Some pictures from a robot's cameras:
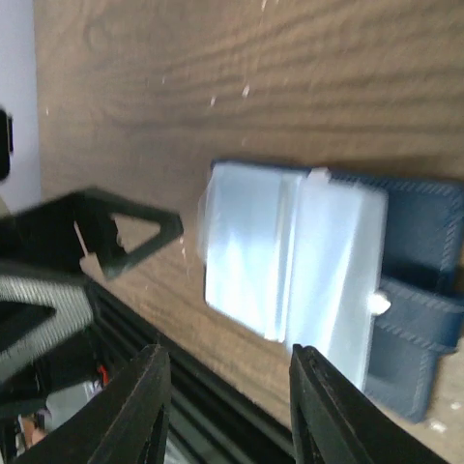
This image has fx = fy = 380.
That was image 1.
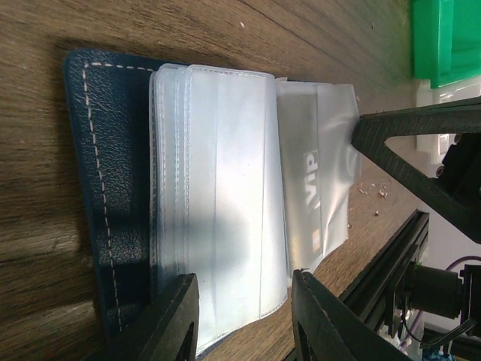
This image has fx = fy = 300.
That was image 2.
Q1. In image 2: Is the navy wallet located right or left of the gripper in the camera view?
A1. left

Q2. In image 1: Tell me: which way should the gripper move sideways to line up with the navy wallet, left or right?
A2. right

